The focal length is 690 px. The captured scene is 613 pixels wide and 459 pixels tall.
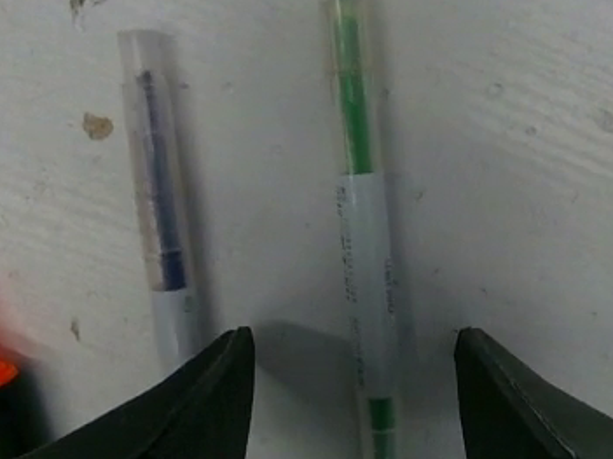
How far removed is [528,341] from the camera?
14.7 centimetres

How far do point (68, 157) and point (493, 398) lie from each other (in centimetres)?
10.2

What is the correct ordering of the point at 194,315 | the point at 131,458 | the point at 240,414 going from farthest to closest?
the point at 194,315, the point at 240,414, the point at 131,458

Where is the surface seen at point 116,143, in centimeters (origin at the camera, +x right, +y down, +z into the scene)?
(-4.1, -1.8, 15.1)

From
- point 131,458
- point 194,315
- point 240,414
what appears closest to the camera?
point 131,458

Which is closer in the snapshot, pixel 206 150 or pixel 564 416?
pixel 564 416

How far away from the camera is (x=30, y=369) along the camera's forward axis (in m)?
0.166

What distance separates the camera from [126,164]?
151mm

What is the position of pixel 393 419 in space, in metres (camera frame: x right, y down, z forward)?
(0.020, 0.043, 0.155)

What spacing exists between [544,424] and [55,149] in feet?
0.379

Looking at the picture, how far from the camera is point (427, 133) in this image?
0.462ft

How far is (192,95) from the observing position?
0.146 metres

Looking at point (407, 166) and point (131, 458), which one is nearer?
point (131, 458)

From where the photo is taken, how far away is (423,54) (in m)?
0.138

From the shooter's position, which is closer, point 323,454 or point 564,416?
point 564,416

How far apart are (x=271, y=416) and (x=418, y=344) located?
0.038 m

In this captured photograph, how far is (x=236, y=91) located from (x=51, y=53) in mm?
40

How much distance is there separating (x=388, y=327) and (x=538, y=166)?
1.85 inches

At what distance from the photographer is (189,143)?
0.148 meters

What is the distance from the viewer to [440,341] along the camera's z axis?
5.91 inches

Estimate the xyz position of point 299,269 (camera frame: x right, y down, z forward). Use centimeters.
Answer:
(-0.1, 0.9, 15.1)

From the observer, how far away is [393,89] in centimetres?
14.0

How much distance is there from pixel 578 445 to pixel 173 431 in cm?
5.0
